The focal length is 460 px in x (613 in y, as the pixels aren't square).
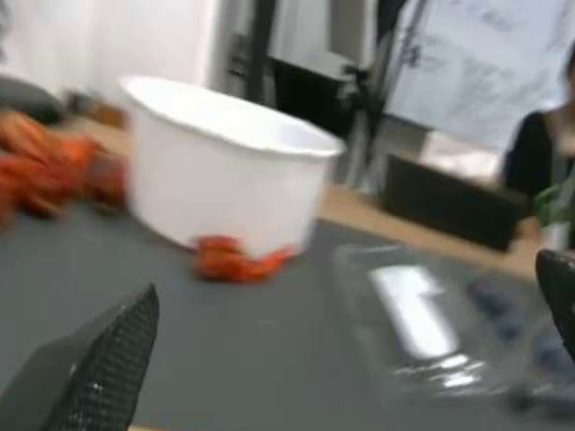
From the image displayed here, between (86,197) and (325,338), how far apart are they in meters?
0.263

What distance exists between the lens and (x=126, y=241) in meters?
0.396

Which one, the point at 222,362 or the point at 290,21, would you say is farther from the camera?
the point at 290,21

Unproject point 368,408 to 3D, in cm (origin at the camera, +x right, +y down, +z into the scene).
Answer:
(5.1, 9.2, 28.3)

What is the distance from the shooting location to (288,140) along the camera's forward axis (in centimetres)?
55.2

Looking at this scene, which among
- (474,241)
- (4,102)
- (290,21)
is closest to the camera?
(4,102)

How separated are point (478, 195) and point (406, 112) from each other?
196.8cm

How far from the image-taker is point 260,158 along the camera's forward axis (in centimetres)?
37.9

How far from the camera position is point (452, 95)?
2.589m

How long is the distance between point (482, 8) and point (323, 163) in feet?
7.980

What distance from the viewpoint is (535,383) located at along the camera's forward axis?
0.352 metres

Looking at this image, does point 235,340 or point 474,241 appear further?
point 474,241

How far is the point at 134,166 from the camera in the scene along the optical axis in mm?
430

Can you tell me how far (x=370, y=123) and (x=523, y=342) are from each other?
163.0 centimetres

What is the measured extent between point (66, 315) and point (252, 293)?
14.2 cm

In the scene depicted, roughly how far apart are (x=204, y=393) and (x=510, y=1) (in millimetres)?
2725

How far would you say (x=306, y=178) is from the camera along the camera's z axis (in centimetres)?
41.6

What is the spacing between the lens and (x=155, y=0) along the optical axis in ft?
2.347

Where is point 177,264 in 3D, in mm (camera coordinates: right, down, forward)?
(-93, 31, 386)

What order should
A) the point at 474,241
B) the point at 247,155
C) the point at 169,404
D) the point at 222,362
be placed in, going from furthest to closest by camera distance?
the point at 474,241 > the point at 247,155 > the point at 222,362 > the point at 169,404

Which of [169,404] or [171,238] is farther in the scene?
[171,238]

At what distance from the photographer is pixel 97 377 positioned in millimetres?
92

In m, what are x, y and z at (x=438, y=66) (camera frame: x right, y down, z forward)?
(0.840, -0.621, 2.543)
